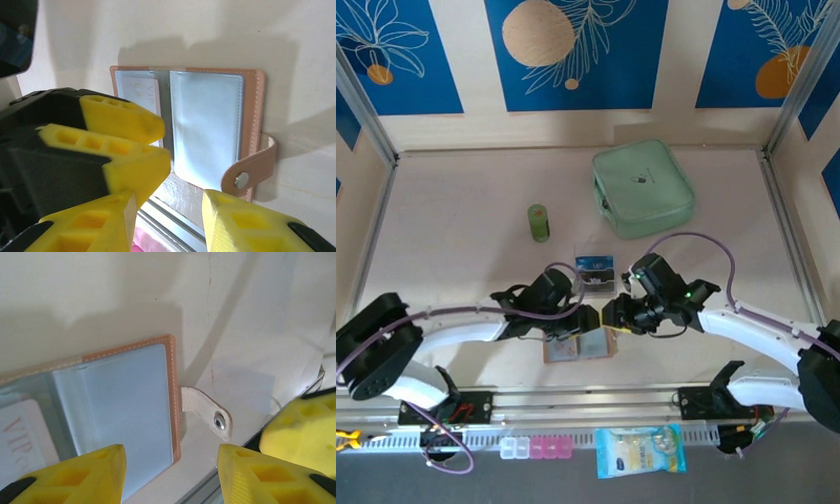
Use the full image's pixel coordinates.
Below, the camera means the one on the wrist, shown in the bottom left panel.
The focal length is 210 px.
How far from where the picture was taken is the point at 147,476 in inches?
5.51

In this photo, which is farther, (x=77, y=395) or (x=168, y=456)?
(x=168, y=456)

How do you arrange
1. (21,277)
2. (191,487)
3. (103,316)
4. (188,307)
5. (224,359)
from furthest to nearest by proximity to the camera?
(191,487) > (224,359) > (188,307) > (103,316) > (21,277)

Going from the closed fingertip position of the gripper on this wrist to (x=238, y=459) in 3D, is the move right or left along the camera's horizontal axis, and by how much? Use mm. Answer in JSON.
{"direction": "right", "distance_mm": 24}

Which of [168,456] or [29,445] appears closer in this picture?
[29,445]

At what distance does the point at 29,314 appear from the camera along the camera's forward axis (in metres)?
0.081

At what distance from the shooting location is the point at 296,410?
111 mm

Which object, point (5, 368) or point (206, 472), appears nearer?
point (5, 368)

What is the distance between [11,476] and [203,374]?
5.27 inches

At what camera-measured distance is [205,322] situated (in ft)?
0.513

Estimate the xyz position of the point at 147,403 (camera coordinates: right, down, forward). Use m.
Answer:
(-0.013, 0.015, 0.123)

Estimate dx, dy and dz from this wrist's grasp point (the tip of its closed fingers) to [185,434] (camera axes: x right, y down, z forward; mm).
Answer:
(13, 13, 82)

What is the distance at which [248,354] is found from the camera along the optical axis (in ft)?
0.710

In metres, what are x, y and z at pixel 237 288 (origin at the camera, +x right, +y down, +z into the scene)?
(0.058, -0.075, 0.172)

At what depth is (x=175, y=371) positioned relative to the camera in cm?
13.7

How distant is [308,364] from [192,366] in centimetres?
34.5

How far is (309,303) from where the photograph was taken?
308mm

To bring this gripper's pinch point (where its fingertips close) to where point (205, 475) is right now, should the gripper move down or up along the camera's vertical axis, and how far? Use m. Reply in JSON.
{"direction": "down", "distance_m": 0.072}

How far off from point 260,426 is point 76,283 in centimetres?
29.7

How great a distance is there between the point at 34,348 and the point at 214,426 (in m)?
0.106

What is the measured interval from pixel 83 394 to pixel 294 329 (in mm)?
305

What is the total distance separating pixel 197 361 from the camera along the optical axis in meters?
0.161

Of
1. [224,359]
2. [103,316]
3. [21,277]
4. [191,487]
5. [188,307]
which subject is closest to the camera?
[21,277]

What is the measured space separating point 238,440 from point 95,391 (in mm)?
214

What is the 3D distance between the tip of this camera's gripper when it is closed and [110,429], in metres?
0.037

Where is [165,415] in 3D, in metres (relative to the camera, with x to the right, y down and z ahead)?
(-0.002, 0.025, 0.138)

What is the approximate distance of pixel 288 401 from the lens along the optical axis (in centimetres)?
37.0
